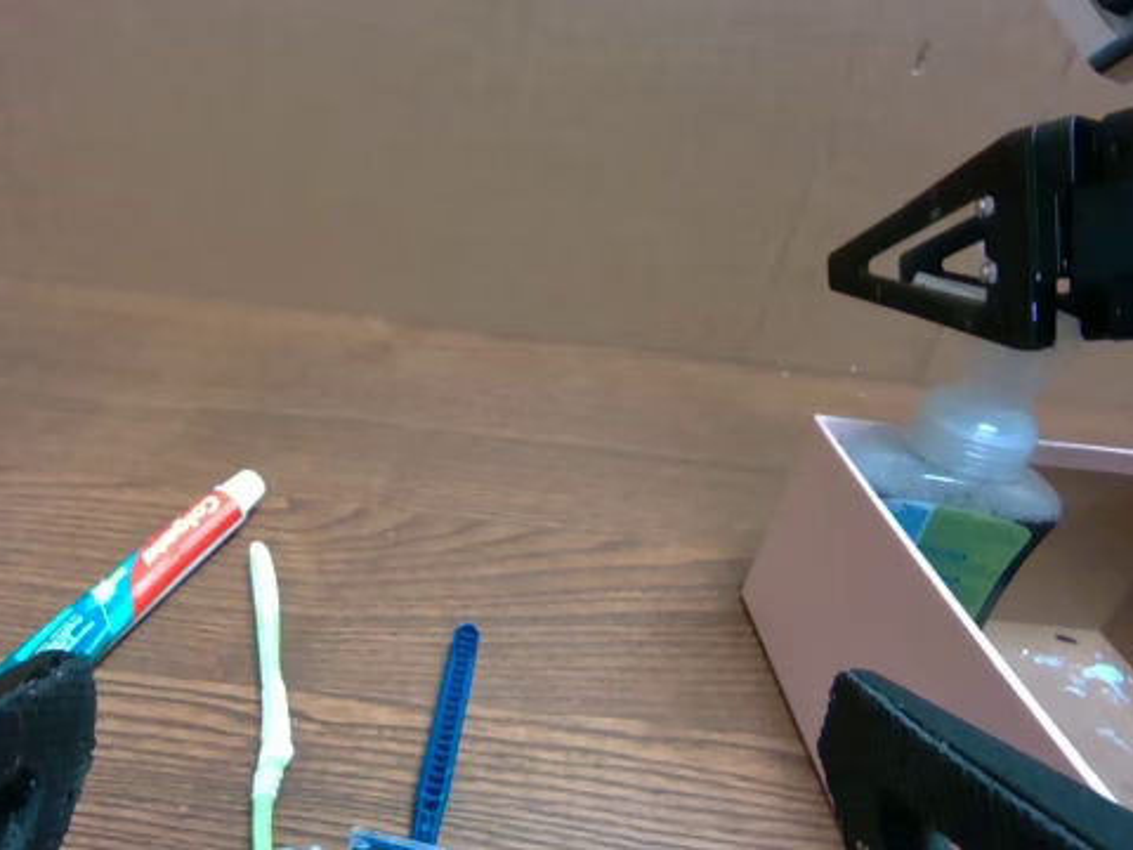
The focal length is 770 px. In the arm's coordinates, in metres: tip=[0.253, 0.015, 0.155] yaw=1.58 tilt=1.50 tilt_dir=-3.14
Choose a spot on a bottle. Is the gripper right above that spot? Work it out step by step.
Bottle: at (973, 475)
Spot straight below the gripper: below the image
Error right in the image: about 0.201 m
Error up in the image: about 0.170 m
Image right, in the arm's axes = (cos(yaw), sin(yaw)) = (cos(1.58), sin(1.58)) = (-0.009, 1.000)
Image up, in the arm's axes = (-sin(yaw), cos(yaw)) = (-1.000, -0.009)
Move = error right * image right + error up * image up = 0.201 * (-0.009, 1.000) + 0.170 * (-1.000, -0.009) = (-0.172, 0.199) m
New position = tip + move = (0.253, 0.015) + (-0.172, 0.199) = (0.081, 0.214) m
Length of the move = sqrt((-0.172)^2 + 0.199^2) = 0.263 m
Lined up (within 0.02 m)? 0.263 >= 0.02, so no
